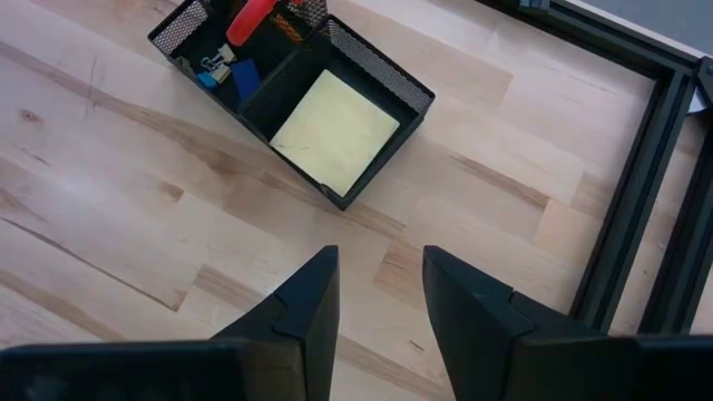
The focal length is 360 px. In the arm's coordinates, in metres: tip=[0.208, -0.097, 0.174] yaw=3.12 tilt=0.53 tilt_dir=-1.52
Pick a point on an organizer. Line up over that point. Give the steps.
Organizer: at (303, 43)
Going straight down, the gripper lands at: (377, 260)
Gap right in the picture ~ -0.057 m
Gap up in the picture ~ 0.163 m
Picture right, in the arm's axes = (cos(yaw), sin(yaw)) = (cos(3.12), sin(3.12)) = (-1.000, 0.022)
Picture up, in the arm's axes = (-sin(yaw), cos(yaw)) = (-0.022, -1.000)
Move = gap right * picture right + gap up * picture up = -0.057 * (-1.000, 0.022) + 0.163 * (-0.022, -1.000) = (0.053, -0.164) m
Goal = tip + move = (0.208, -0.097) + (0.053, -0.164) = (0.261, -0.261) m
Length of the move = sqrt(0.053**2 + (-0.164)**2) = 0.172 m
Lined up already (within 0.02 m)? 0.172 >= 0.02, so no
